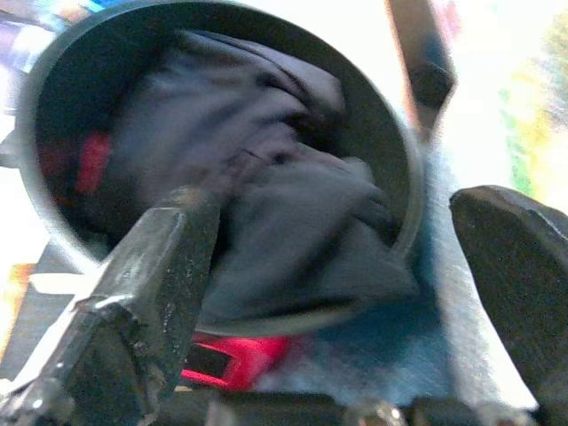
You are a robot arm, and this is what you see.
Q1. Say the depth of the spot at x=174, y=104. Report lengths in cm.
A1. 30.0 cm

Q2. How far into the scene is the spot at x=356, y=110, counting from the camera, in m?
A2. 0.340 m

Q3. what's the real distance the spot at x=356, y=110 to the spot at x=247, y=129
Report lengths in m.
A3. 0.111 m

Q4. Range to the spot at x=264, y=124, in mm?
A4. 308 mm

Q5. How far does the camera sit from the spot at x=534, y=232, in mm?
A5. 70 mm

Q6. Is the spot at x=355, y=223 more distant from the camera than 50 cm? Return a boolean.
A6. False

